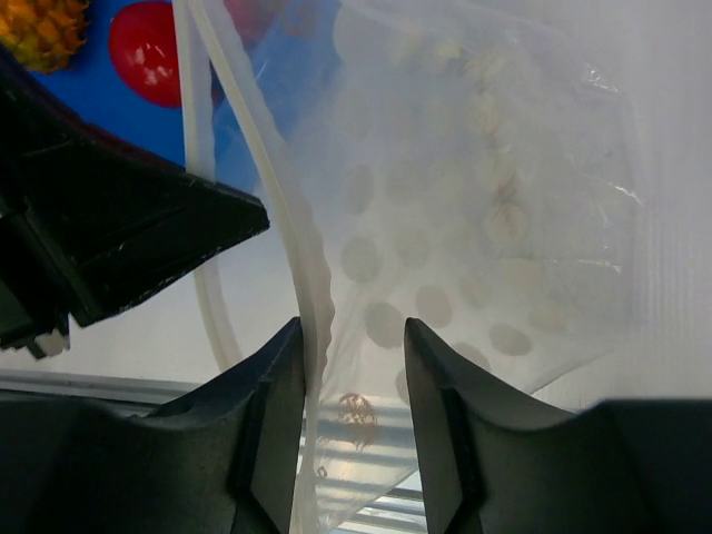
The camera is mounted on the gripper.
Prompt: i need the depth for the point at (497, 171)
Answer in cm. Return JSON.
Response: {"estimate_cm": 32.0}

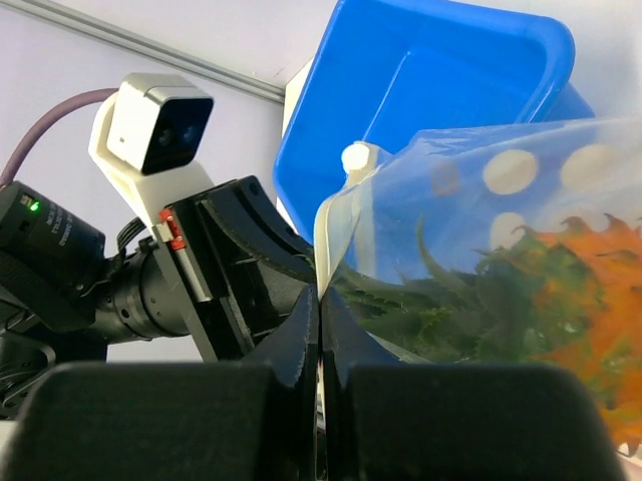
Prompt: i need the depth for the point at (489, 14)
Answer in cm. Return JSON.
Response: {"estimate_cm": 29.8}

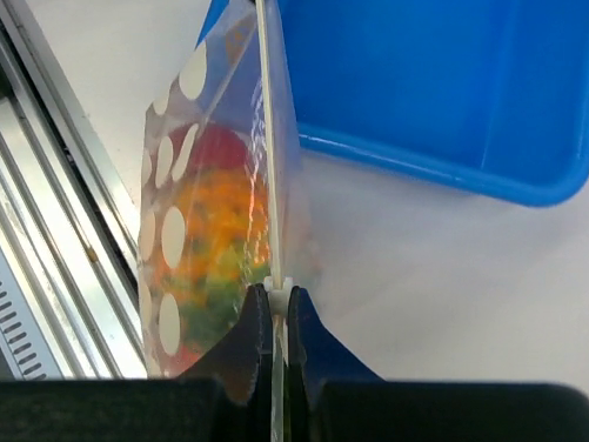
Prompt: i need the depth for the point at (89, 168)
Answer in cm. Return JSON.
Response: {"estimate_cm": 45.6}

